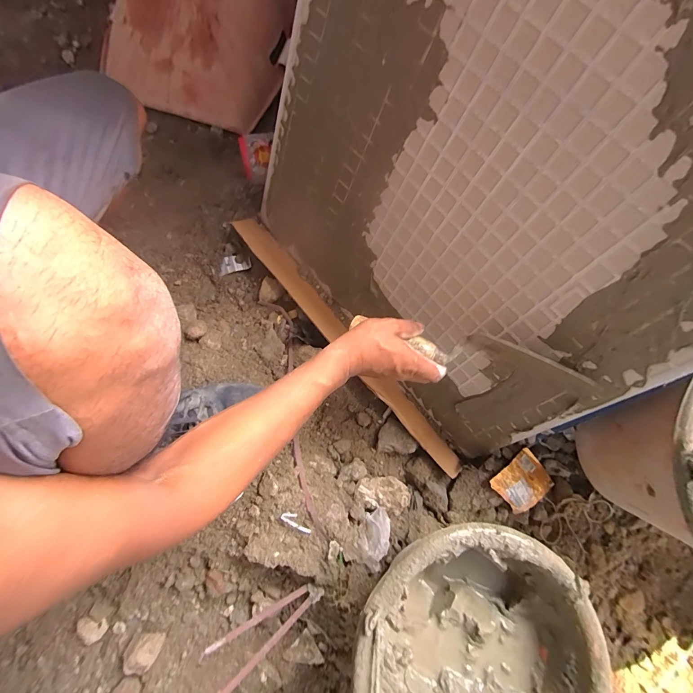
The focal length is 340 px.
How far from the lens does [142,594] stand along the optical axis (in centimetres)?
50.1

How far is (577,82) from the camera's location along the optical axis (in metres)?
0.28

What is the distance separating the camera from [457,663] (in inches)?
15.41

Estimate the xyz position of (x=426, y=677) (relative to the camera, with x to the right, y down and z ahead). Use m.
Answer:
(0.090, 0.374, 0.389)

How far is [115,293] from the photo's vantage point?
0.17 m

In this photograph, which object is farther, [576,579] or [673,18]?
[576,579]

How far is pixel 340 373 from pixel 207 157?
0.65 meters

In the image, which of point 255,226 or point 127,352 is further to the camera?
point 255,226

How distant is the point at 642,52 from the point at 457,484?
0.52 meters

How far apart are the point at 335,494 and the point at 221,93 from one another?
84.3 cm

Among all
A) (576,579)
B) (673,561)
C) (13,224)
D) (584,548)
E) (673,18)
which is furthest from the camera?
(673,561)

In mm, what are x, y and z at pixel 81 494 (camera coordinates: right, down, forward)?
(-161, 90, 209)

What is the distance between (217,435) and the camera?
325mm

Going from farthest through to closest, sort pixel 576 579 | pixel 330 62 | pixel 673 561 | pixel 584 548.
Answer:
pixel 673 561
pixel 584 548
pixel 330 62
pixel 576 579

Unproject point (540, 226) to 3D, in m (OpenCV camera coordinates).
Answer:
(0.196, -0.121, 0.347)

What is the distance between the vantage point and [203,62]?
0.72 metres

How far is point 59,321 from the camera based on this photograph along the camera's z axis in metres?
0.15

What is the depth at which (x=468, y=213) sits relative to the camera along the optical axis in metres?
0.39

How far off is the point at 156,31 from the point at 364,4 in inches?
24.01

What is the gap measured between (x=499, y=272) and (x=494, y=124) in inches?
5.84

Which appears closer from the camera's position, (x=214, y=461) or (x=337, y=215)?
(x=214, y=461)

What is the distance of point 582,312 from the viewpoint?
354 mm

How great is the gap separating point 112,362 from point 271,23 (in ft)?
2.92
